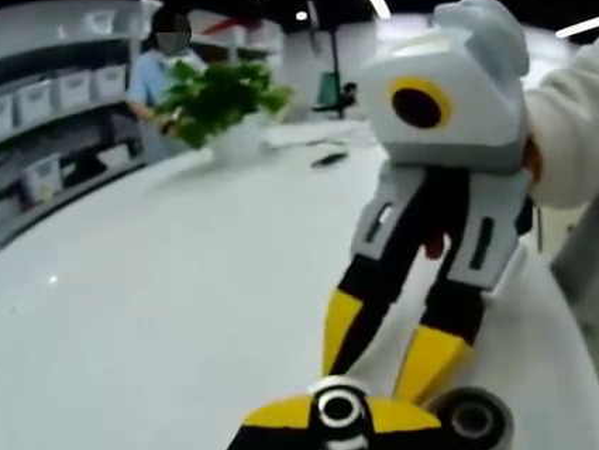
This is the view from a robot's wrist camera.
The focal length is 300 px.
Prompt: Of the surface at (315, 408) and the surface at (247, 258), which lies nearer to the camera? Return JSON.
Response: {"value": "surface at (315, 408)"}

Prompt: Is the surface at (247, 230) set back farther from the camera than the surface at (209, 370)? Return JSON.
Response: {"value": true}

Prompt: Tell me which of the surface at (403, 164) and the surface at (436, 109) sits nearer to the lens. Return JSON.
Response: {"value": "surface at (436, 109)"}

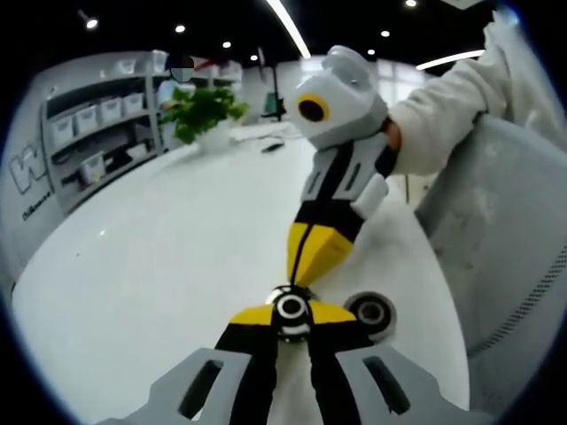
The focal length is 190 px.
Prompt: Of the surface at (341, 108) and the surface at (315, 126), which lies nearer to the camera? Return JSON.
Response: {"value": "surface at (341, 108)"}

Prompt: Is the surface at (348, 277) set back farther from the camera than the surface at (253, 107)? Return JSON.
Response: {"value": false}

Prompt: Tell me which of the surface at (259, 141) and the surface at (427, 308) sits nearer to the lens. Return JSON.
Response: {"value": "surface at (427, 308)"}

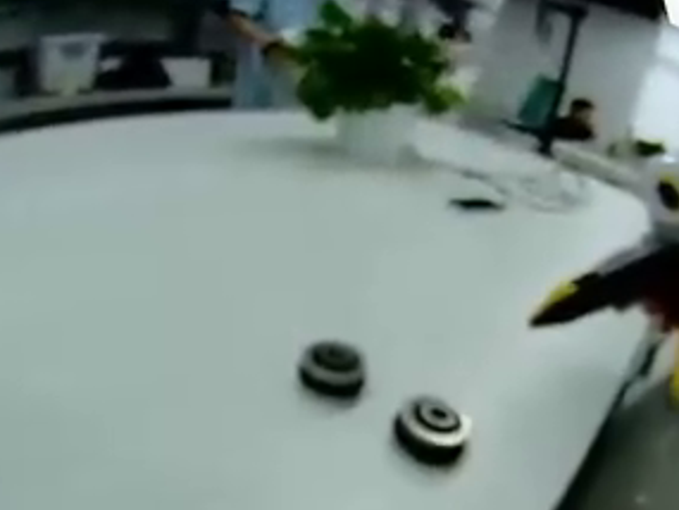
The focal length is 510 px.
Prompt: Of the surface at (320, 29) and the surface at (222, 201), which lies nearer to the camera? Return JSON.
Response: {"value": "surface at (222, 201)"}

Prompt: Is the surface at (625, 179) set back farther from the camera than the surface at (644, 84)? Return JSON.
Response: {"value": false}

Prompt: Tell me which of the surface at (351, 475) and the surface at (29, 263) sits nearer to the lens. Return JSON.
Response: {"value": "surface at (351, 475)"}

